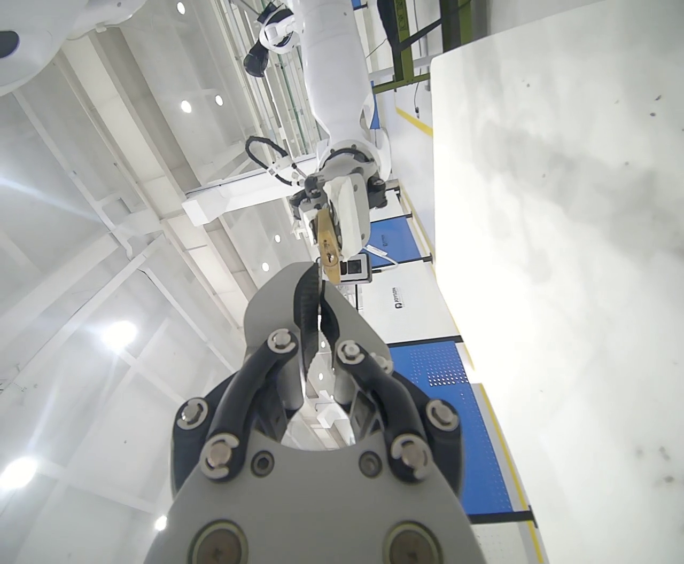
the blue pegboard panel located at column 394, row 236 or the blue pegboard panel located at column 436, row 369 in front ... blue pegboard panel located at column 436, row 369
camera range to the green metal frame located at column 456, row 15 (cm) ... 127.4
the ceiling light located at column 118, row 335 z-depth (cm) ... 241.0
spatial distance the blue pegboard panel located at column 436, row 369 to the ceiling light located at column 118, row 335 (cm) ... 310.2
